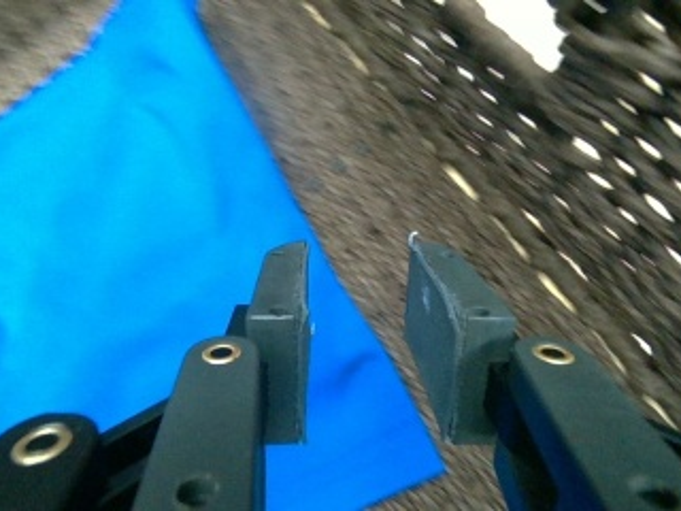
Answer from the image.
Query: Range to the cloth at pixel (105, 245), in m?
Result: Approx. 0.184 meters.
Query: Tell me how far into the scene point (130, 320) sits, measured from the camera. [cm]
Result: Approx. 17.9 centimeters.
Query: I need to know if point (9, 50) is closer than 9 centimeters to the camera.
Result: No.
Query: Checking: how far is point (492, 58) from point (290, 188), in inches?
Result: Approx. 3.6 inches.
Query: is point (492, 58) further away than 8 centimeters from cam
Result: Yes.
